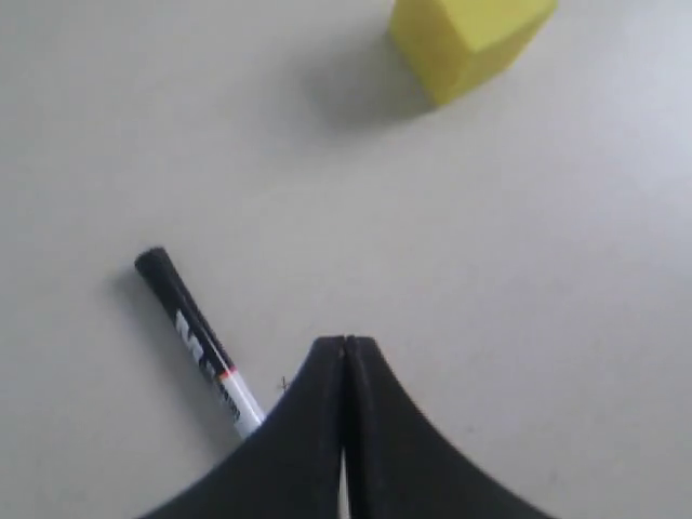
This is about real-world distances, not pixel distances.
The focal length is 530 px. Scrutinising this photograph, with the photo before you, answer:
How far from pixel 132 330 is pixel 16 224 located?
8.3cm

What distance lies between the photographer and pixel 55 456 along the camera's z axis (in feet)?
0.857

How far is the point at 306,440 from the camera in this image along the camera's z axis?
0.249 feet

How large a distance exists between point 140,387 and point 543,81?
298 millimetres

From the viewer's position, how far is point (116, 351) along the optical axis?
275 millimetres

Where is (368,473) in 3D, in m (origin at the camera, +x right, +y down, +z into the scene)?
(0.003, 0.030, 0.068)

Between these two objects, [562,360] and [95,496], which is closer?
[95,496]

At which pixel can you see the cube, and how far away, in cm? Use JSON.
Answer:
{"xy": [467, 37], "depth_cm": 27.1}

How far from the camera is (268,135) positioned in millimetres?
311

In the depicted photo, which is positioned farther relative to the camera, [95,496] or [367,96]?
[367,96]

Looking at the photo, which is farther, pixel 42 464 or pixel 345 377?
pixel 42 464

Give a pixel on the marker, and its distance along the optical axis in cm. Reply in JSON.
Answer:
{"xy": [200, 341], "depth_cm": 27.1}

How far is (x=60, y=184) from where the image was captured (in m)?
0.289

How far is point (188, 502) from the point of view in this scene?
6.0 centimetres

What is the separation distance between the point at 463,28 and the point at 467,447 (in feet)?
0.718

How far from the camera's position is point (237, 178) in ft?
0.995

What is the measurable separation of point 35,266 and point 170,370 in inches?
3.49

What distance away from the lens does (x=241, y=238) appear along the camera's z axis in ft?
0.973

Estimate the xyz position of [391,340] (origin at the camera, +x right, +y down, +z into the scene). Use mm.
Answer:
(27, 58, 295)
